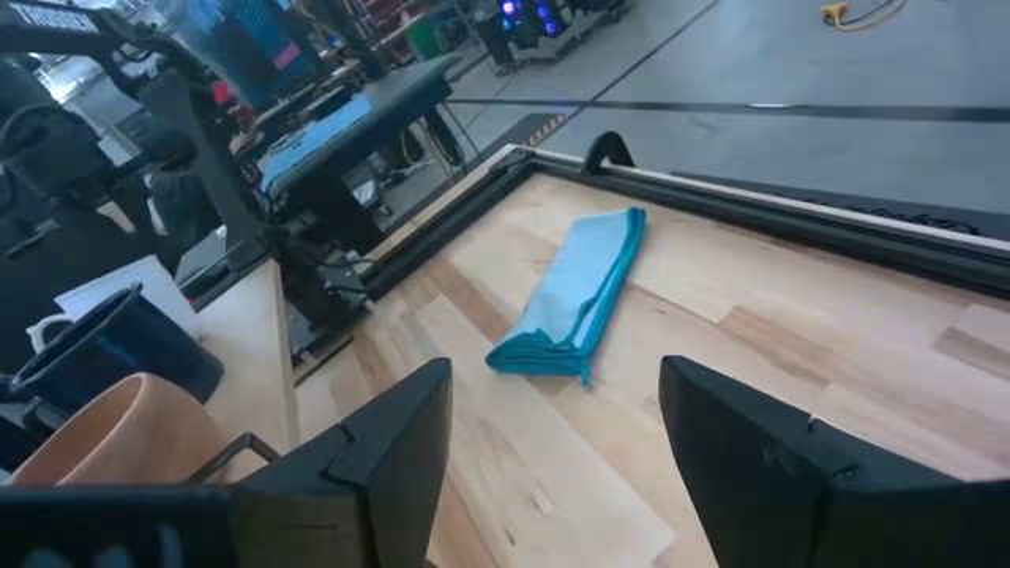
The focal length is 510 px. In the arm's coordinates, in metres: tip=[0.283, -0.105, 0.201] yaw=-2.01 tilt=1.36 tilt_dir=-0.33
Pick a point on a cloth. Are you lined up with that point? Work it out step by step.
Cloth: at (576, 300)
Where the gripper would land if lowered straight down: below the picture
Offset right in the picture ~ -0.042 m
Offset up in the picture ~ 0.304 m
Picture right, in the arm's axes = (cos(yaw), sin(yaw)) = (cos(-2.01), sin(-2.01)) = (-0.425, -0.905)
Picture up, in the arm's axes = (-sin(yaw), cos(yaw)) = (0.905, -0.425)
Move = offset right * picture right + offset up * picture up = -0.042 * (-0.425, -0.905) + 0.304 * (0.905, -0.425) = (0.293, -0.091) m
Target = tip + move = (0.283, -0.105) + (0.293, -0.091) = (0.576, -0.196) m
Length of the move = sqrt(0.293**2 + (-0.091)**2) = 0.307 m
Lined up (within 0.02 m)? 0.307 >= 0.02, so no
